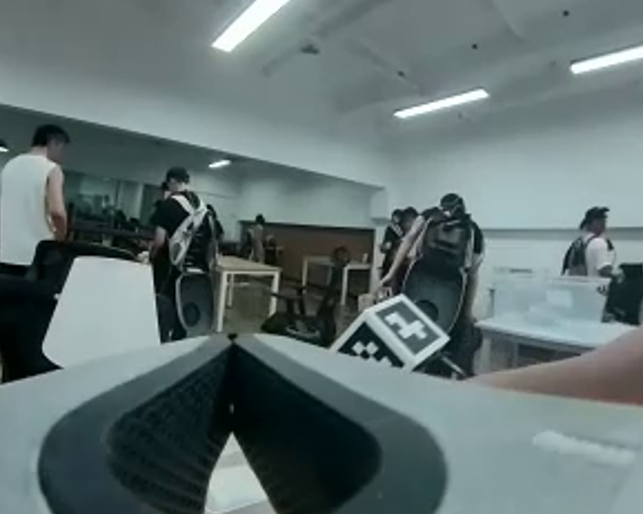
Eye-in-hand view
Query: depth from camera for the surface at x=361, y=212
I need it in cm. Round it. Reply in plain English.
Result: The camera is separated from the surface at x=361, y=212 by 567 cm.
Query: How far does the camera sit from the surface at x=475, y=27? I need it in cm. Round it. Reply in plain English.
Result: Looking through the camera, the surface at x=475, y=27 is about 305 cm away.
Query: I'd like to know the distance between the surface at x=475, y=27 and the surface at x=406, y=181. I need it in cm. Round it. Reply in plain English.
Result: The surface at x=475, y=27 and the surface at x=406, y=181 are 272 cm apart.
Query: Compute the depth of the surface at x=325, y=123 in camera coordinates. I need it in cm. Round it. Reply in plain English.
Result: From the viewpoint of this photo, the surface at x=325, y=123 is 480 cm away.
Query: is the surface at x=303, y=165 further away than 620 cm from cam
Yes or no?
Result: no
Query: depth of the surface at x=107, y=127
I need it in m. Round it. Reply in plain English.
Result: Seen from the camera, the surface at x=107, y=127 lies at a depth of 2.92 m.
